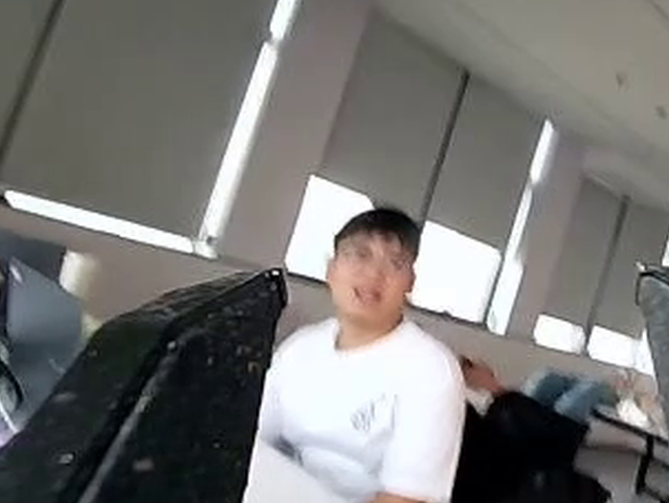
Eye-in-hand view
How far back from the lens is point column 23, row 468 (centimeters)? 6.1 cm
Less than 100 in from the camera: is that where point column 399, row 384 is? yes
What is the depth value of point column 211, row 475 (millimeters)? 80 mm
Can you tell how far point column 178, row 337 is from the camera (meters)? 0.075 m
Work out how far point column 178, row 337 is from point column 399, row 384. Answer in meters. 1.264 m
